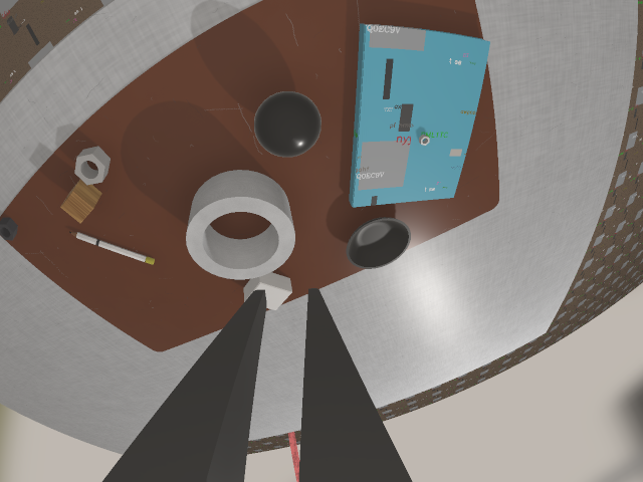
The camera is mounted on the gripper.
- nearer item, the ball @ <287, 124> vs the nut @ <425, 142>: ball
- sensor-to-block @ <273, 288> distance (centimetres): 40.0
- distance the block @ <273, 288> to the bowl @ <378, 243> (centimetres): 14.5
